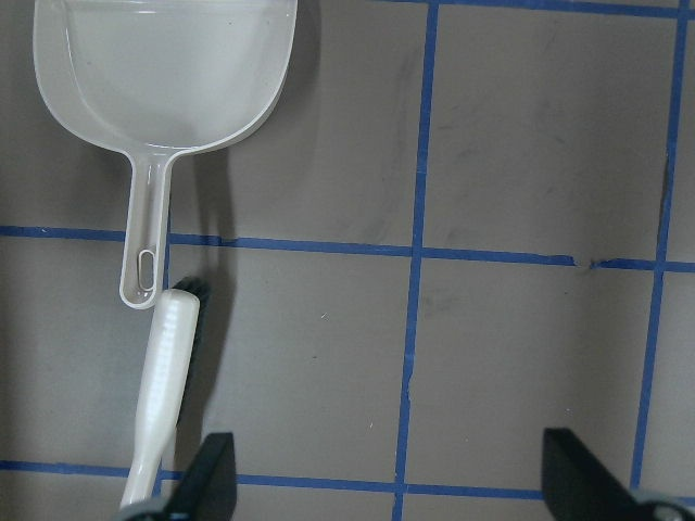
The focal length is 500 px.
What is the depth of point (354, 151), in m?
0.48
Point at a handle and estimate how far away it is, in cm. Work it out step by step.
Pixel: (148, 208)
Endpoints: (138, 309), (153, 155)
Apparent span = √((153 − 138)² + (309 − 155)²) = 155 px
Real span ≈ 12.7 cm
Distance = focal length × real span / apparent span = 500 × 12.7 / 155 = 41.0 cm
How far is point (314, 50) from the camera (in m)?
0.47
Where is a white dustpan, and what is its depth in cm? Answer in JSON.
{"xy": [158, 81], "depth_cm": 47.3}
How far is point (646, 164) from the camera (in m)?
0.48
